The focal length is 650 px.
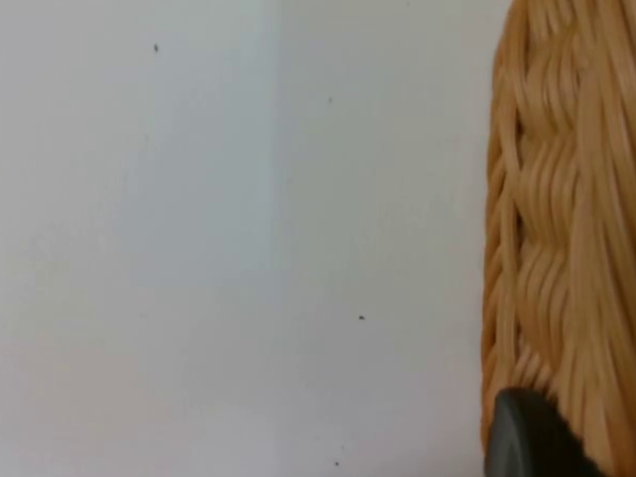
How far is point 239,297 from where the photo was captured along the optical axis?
13.8 cm

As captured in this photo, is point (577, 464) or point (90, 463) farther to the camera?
point (90, 463)

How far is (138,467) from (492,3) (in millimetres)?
126

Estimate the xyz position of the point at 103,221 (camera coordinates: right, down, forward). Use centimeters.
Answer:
(-4.3, -0.3, 13.1)

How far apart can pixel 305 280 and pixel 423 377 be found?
1.45 inches

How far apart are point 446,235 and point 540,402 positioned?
0.050 meters

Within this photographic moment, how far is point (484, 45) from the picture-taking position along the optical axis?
0.147 meters

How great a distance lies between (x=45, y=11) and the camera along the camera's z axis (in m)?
0.125

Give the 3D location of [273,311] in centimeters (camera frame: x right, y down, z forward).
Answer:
(-1.0, 1.6, 14.0)

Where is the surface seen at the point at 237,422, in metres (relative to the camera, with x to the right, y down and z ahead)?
(-0.017, 0.040, 0.140)

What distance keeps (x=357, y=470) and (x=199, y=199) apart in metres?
0.070

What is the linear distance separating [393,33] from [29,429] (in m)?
0.110

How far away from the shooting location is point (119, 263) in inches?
5.21

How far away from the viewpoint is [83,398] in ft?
0.432

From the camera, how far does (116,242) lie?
132mm

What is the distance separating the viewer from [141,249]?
0.438ft

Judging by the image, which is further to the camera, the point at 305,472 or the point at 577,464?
the point at 305,472

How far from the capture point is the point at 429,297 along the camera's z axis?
14.9 cm

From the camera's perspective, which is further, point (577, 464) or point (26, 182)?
point (26, 182)

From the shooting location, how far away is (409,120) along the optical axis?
0.145 metres

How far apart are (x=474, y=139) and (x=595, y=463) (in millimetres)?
79
